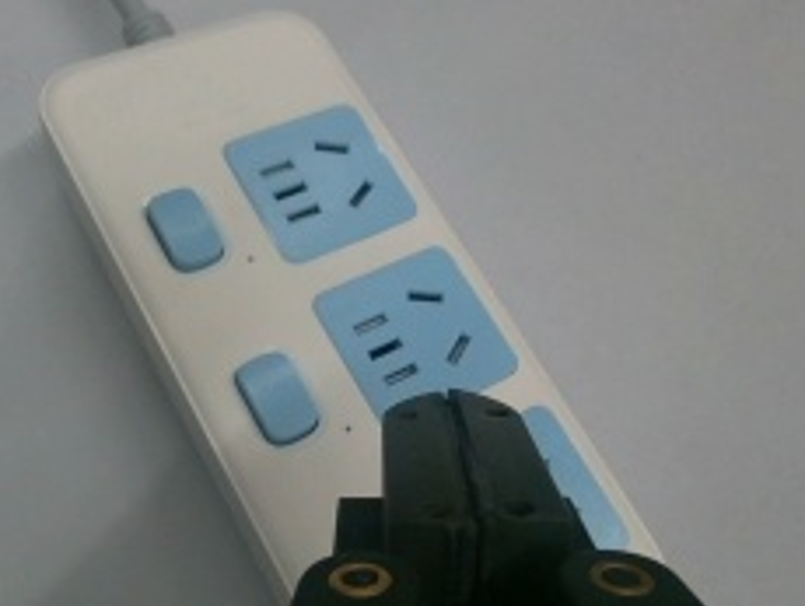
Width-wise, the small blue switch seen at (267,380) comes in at 1 cm.
